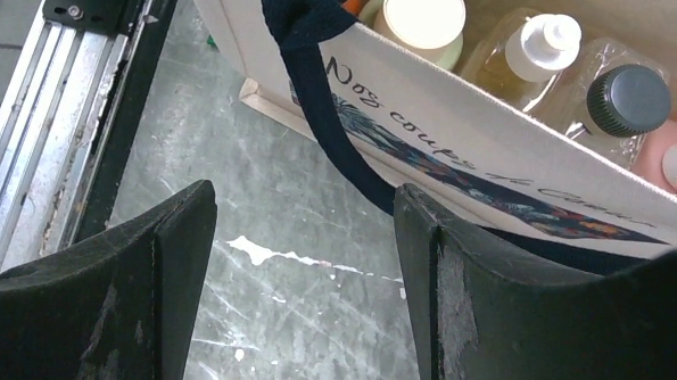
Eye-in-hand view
The fingertips would draw level with the salmon-pink bottle located at <655, 165> after a forward move of 70 mm.
The salmon-pink bottle located at <655, 165> lies to the gripper's right.
